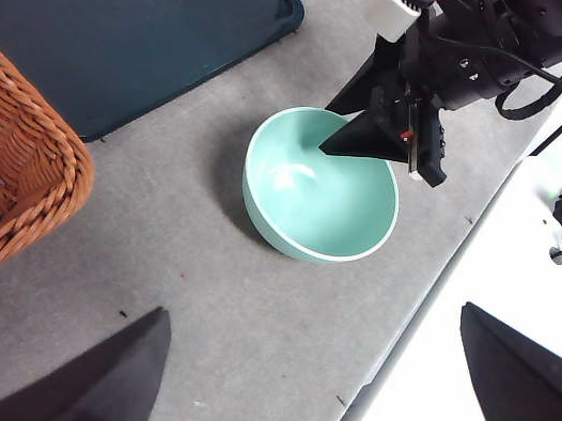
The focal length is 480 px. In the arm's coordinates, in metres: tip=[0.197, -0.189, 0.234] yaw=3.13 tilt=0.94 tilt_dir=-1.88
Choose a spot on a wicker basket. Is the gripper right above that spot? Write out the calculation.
Wicker basket: at (29, 166)
Where the gripper would land: (186, 413)
Error right in the image ≈ -0.111 m
Error up in the image ≈ 0.120 m
Image right, in the arm's axes = (cos(yaw), sin(yaw)) = (cos(3.13), sin(3.13)) = (-1.000, 0.012)
Image up, in the arm's axes = (-sin(yaw), cos(yaw)) = (-0.012, -1.000)
Move = error right × image right + error up × image up = -0.111 × (-1.000, 0.012) + 0.120 × (-0.012, -1.000) = (0.110, -0.121) m
New position = tip + move = (0.197, -0.189) + (0.110, -0.121) = (0.307, -0.310) m
Length of the move = √(0.110² + (-0.121)²) = 0.164 m
Lined up (within 0.02 m)? 0.164 ≥ 0.02, so no
